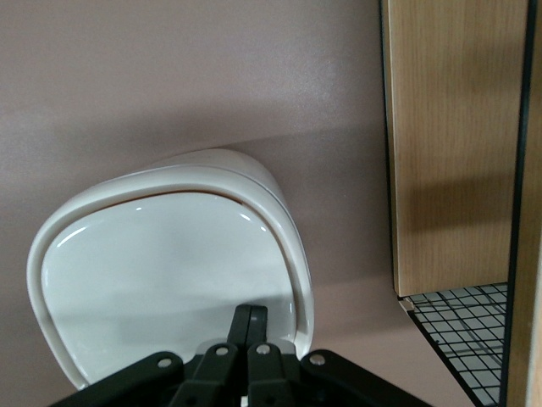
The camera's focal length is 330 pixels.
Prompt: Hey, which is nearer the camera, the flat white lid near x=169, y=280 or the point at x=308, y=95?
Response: the flat white lid near x=169, y=280

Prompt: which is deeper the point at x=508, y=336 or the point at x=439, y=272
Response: the point at x=439, y=272

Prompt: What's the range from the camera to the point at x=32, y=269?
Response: 14.5 centimetres

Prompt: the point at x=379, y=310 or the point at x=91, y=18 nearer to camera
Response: the point at x=91, y=18

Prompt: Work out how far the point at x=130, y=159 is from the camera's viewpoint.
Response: 27.9 centimetres

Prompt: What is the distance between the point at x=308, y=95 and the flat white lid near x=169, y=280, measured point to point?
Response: 18.9 centimetres

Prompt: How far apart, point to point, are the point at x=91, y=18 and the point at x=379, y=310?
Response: 36.0 centimetres

